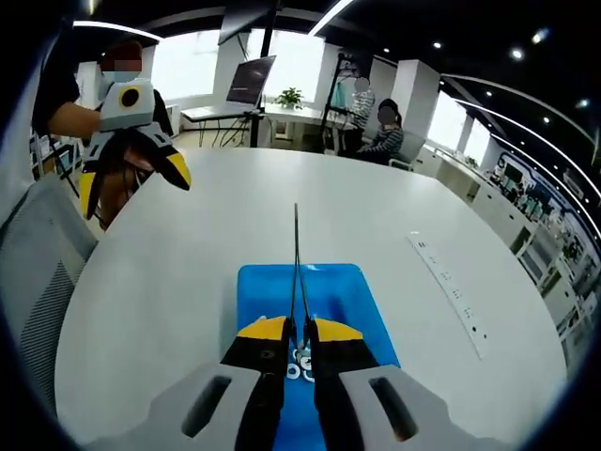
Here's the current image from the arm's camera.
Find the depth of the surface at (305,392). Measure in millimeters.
132 mm
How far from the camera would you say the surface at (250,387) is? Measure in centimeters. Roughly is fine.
5 cm
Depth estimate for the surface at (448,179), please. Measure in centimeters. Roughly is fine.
227 cm
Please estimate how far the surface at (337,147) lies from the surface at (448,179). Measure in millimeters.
1764 mm
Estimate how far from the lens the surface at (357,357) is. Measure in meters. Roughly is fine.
0.07 m
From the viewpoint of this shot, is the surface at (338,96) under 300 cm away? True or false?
true
